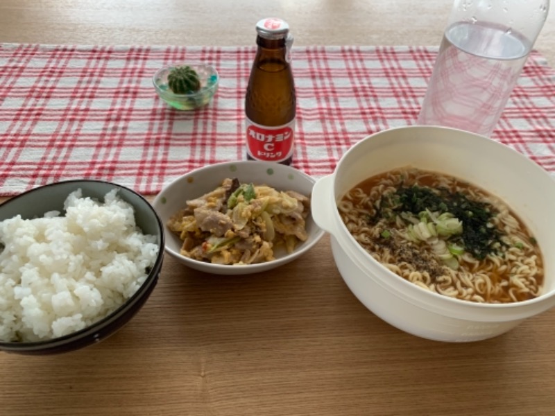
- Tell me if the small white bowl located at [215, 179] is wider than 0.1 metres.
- Yep.
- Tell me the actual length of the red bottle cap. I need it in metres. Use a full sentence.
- In real life, the red bottle cap is about 0.030 metres long.
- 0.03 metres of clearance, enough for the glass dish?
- Nope.
